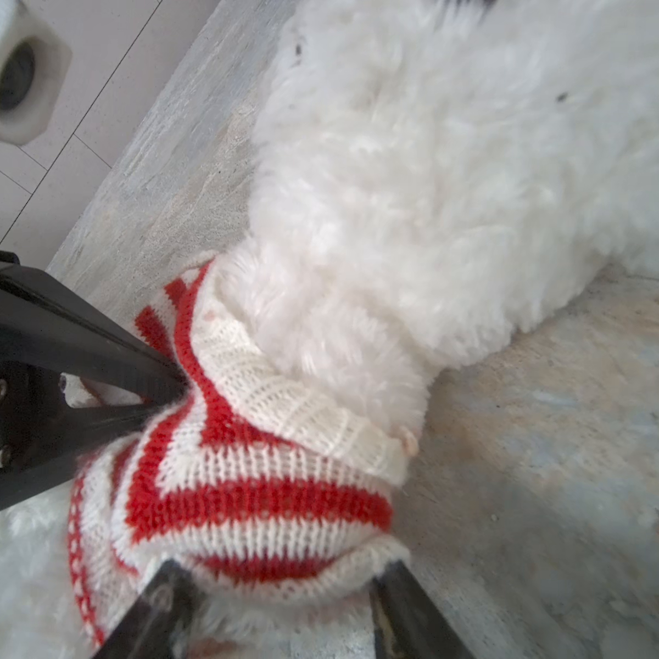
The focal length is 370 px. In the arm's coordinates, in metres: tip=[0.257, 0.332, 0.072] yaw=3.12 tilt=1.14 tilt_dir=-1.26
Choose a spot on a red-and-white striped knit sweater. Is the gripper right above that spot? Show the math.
Red-and-white striped knit sweater: pixel (252, 484)
Going straight down, the gripper lands at: (270, 567)
Gap right in the picture ≈ 0.008 m, ignoring height (the point only appears left of the landing spot because of the viewpoint)
Gap up in the picture ≈ 0.014 m
Picture right, in the arm's axes = (cos(yaw), sin(yaw)) = (cos(3.12), sin(3.12)) = (-1.000, 0.022)
Picture up, in the arm's axes = (-sin(yaw), cos(yaw)) = (-0.022, -1.000)
Move = gap right · picture right + gap up · picture up = 0.008 · (-1.000, 0.022) + 0.014 · (-0.022, -1.000) = (-0.008, -0.014) m
New position = tip + move = (0.257, 0.332) + (-0.008, -0.014) = (0.249, 0.318) m
Distance to move = √((-0.008)² + (-0.014)²) = 0.016 m
Lined up (within 0.02 m)? 0.016 < 0.02, so yes
